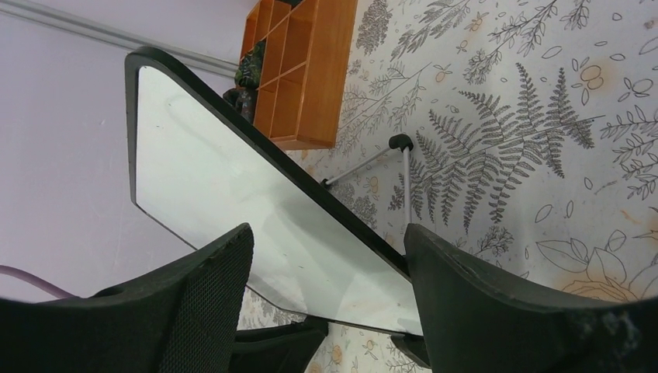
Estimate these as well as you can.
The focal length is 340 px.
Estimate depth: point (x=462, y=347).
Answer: 9.0 centimeters
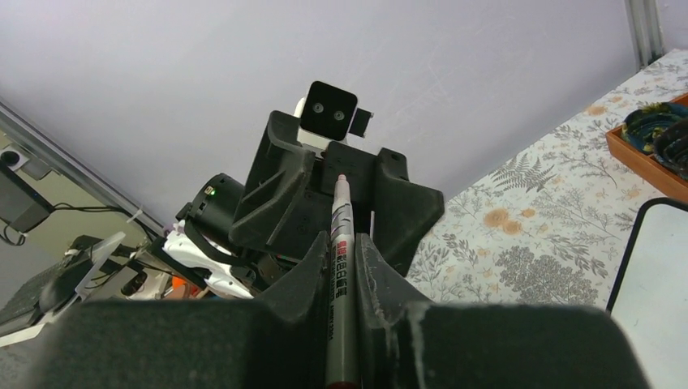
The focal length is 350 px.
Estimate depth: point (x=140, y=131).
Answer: 62.0 centimeters
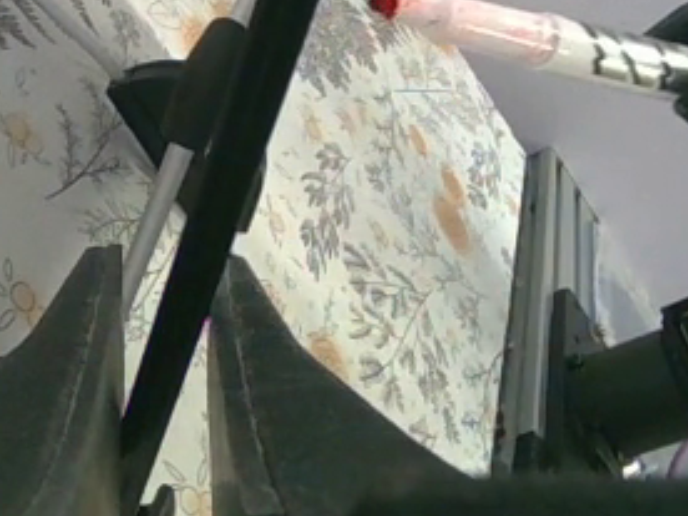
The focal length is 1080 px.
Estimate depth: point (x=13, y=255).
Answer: 30.6 centimeters
